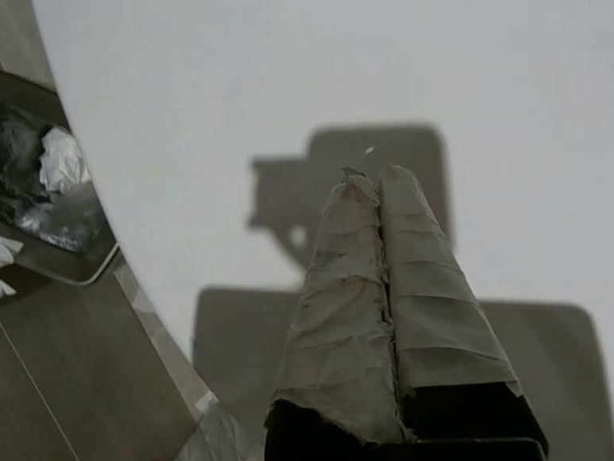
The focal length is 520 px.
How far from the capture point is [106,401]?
0.713 metres

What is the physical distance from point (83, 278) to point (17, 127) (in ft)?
0.760

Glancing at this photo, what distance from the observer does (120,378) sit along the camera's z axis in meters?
0.765

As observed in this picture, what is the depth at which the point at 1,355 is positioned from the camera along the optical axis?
0.585m

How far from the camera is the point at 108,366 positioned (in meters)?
0.755

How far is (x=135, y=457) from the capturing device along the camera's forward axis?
28.07 inches

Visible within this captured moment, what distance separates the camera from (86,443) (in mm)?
641

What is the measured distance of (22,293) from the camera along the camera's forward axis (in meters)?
0.663

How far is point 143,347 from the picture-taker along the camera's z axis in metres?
0.870

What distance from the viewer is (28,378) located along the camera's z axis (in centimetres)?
60.5

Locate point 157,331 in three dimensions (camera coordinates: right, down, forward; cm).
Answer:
(-25.9, 17.3, 89.8)

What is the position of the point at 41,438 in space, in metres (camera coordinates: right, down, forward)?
(-0.294, 0.229, 0.580)

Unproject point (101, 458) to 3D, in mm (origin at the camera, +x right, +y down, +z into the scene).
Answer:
(-256, 283, 652)
